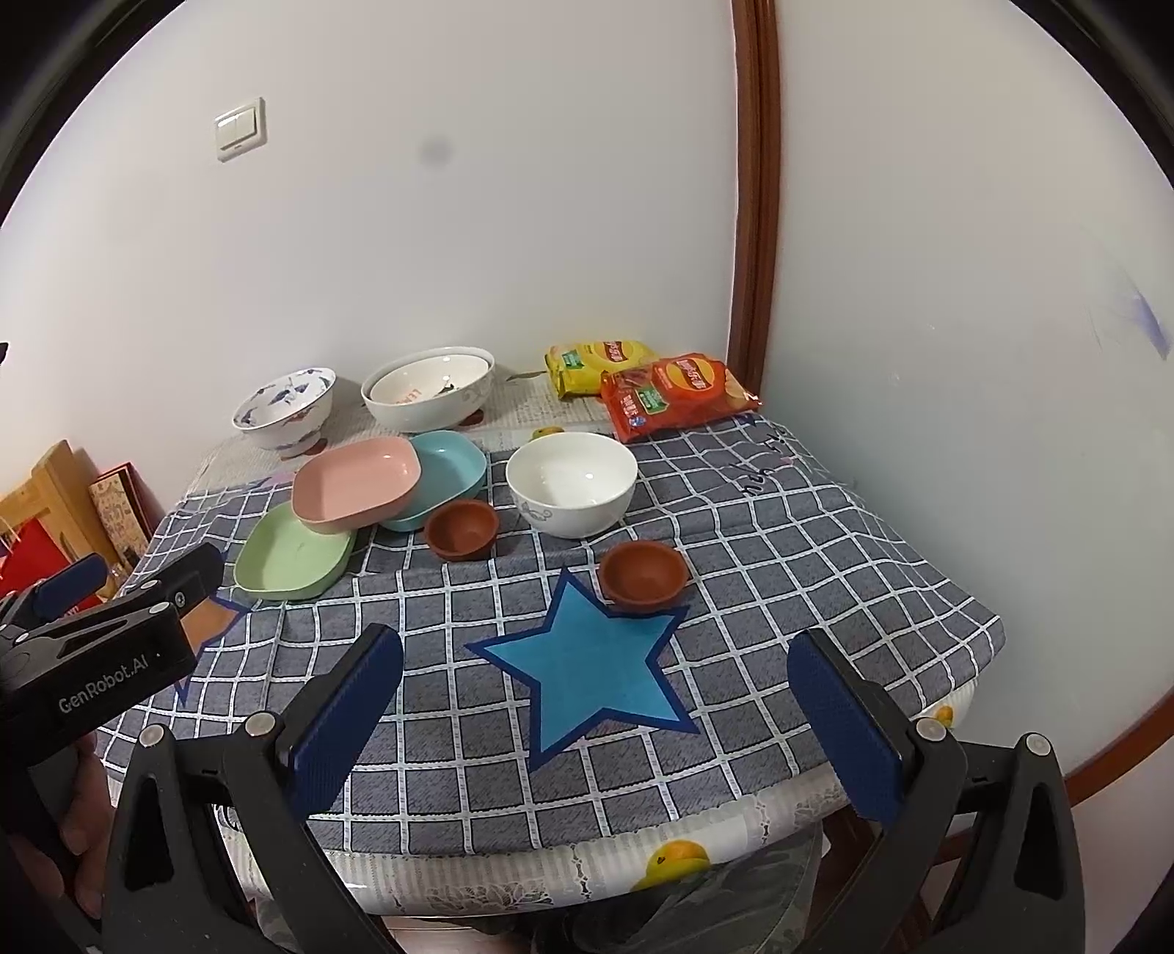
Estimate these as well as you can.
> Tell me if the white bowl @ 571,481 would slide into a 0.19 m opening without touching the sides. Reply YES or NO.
YES.
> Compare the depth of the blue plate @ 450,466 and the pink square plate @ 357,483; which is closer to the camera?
That would be the pink square plate.
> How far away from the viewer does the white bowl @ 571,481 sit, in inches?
The depth is 18.2 in.
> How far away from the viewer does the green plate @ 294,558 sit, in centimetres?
The green plate @ 294,558 sits about 40.6 cm away.
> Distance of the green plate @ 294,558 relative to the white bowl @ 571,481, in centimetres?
Approximately 31.6 cm.
